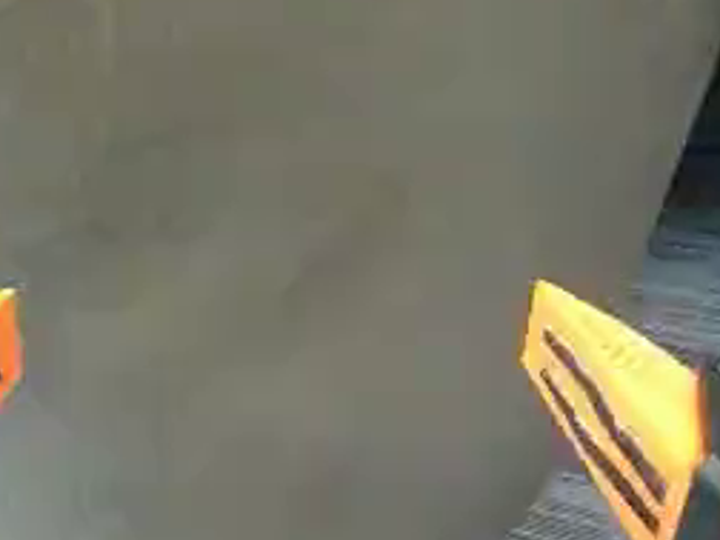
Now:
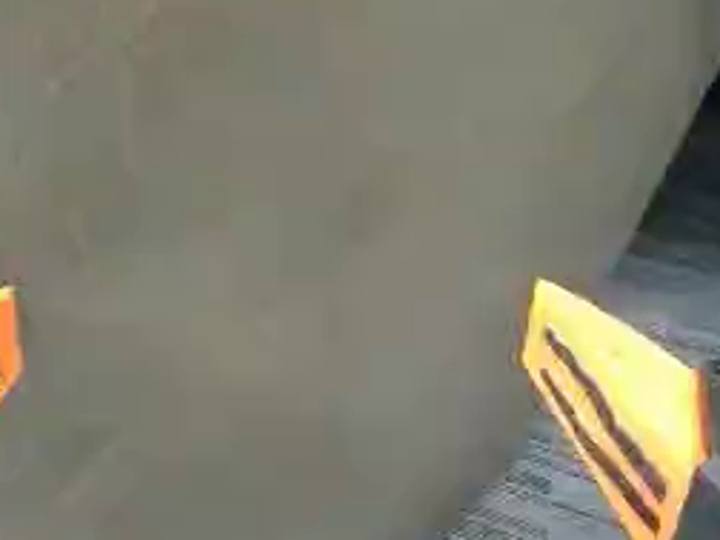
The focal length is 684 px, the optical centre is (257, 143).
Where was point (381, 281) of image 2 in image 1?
[406, 231]
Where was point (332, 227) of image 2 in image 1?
[349, 165]
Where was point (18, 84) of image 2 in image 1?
out of view
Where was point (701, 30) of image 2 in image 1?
out of view
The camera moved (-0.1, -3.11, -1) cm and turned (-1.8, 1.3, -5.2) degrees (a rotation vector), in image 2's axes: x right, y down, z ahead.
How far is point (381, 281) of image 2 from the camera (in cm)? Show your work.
In image 1: (406, 231)
Lens distortion: small
Corrected for the turn = (406, 231) rotated by (1.8, -1.3, 5.2) degrees = (382, 221)
Parallax in y = 221 - 281 = -60 px
Pixels from centre = 221 - 143 = 78 px
Depth = (focal length · move down - pixels from centre · move ahead) / parallax = (684 · (-3.11) - 78 · (-1)) / (-60) = (-2127.24 - (-78)) / (-60) = -2049.24 / (-60) = 34.2 cm
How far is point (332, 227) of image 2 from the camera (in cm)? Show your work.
In image 1: (349, 165)
Lens distortion: small
Corrected for the turn = (349, 165) rotated by (1.8, -1.3, 5.2) degrees = (332, 151)
Parallax in y = 151 - 227 = -76 px
Pixels from centre = 151 - 143 = 8 px
Depth = (focal length · move down - pixels from centre · move ahead) / parallax = (684 · (-3.11) - 8 · (-1)) / (-76) = (-2127.24 - (-8)) / (-76) = -2119.24 / (-76) = 27.9 cm
